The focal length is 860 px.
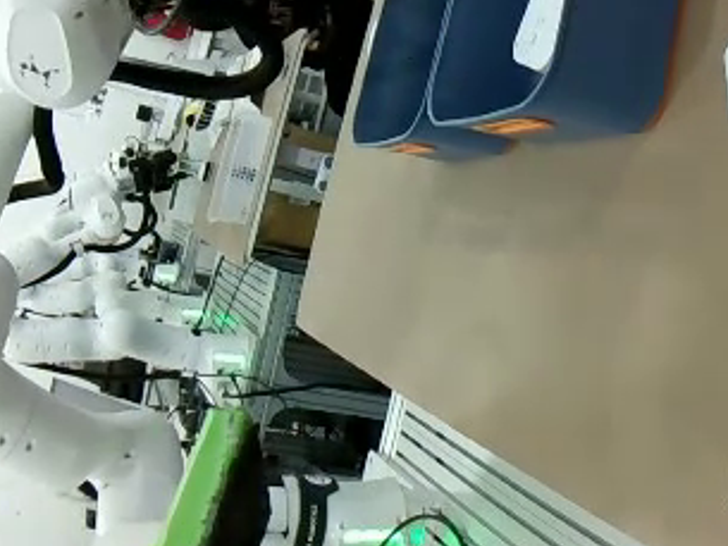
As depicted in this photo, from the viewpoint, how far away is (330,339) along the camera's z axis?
1.096 meters

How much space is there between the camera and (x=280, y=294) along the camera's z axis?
7.156 feet

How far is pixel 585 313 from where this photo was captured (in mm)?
581

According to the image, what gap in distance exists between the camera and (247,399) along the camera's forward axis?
2108 mm

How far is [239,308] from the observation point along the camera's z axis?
99.25 inches

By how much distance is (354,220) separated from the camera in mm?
1106

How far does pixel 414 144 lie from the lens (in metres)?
0.750

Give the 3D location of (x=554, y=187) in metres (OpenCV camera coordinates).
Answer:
(0.146, -0.065, 0.652)

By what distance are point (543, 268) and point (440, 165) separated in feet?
0.867

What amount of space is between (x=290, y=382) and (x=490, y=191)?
151.2 cm

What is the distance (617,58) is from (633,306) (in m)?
0.158

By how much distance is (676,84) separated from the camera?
0.527 metres

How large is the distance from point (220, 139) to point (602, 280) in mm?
2018

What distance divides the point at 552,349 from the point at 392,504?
57.0cm

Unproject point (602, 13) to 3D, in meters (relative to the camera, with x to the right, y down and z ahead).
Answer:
(0.147, -0.161, 0.504)

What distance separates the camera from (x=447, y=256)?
32.20 inches

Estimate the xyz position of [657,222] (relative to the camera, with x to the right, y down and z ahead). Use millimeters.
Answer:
(185, -30, 524)

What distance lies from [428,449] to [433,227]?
369mm
